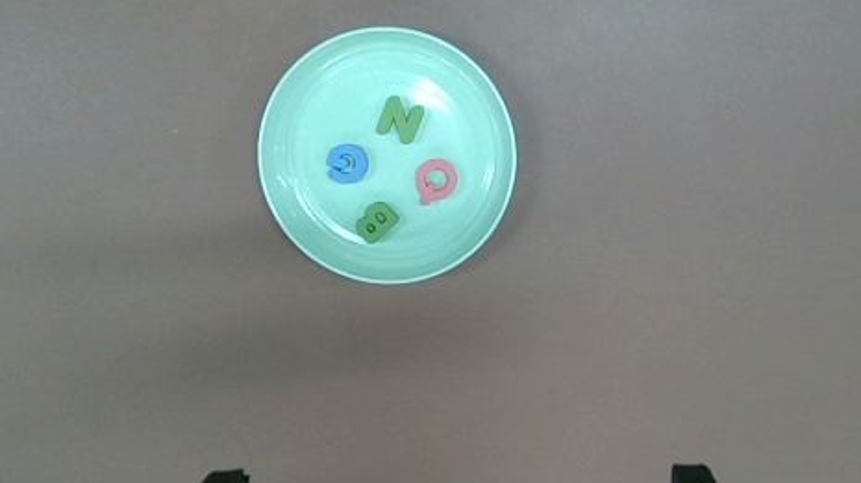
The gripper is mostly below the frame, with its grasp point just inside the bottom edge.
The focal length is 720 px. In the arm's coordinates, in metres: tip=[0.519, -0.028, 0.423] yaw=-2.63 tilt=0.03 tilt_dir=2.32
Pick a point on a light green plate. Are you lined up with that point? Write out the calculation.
Light green plate: pixel (386, 143)
Going straight down, the gripper lands at: (485, 220)
Error right in the image ≈ -0.079 m
Error up in the image ≈ 0.060 m
Image right, in the arm's axes = (cos(yaw), sin(yaw)) = (cos(-2.63), sin(-2.63)) = (-0.872, -0.490)
Image up, in the arm's axes = (-sin(yaw), cos(yaw)) = (0.490, -0.872)
Move = error right × image right + error up × image up = -0.079 × (-0.872, -0.490) + 0.060 × (0.490, -0.872) = (0.098, -0.014) m
Goal = tip + move = (0.519, -0.028) + (0.098, -0.014) = (0.617, -0.042) m
Distance to move = √(0.098² + (-0.014)²) = 0.099 m
Lined up (within 0.02 m)? 0.099 ≥ 0.02, so no
